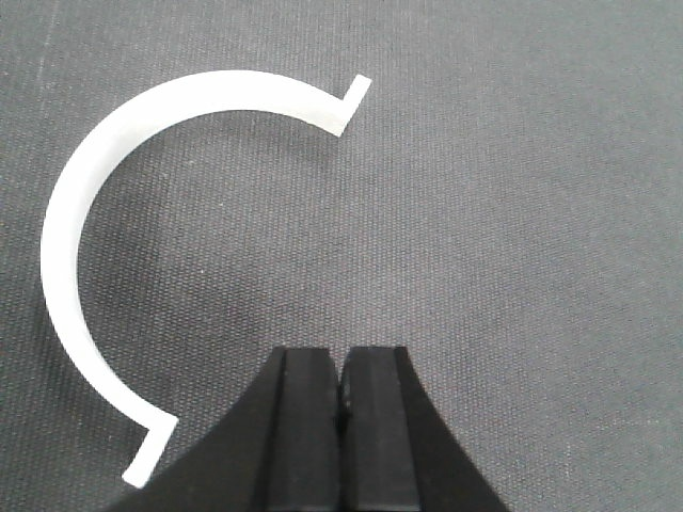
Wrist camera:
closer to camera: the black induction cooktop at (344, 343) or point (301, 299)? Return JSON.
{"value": null}
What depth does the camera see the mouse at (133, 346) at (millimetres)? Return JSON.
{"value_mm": null}
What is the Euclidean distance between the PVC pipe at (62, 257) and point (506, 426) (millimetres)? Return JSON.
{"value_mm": 193}
